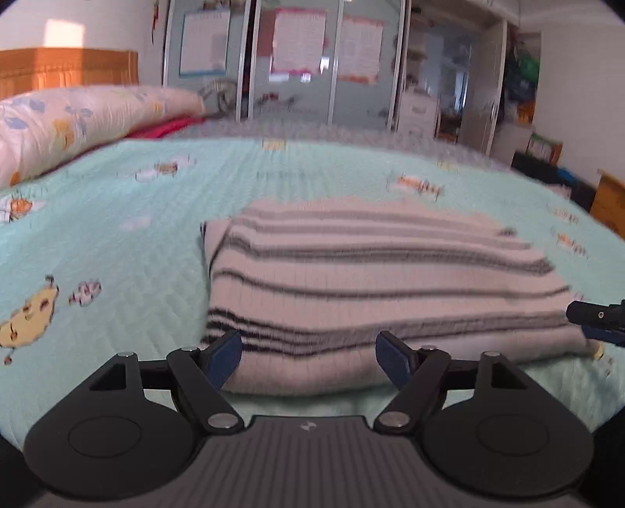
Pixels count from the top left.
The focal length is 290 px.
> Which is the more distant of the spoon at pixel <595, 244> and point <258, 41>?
not in view
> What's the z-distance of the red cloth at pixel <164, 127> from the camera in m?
0.98 m
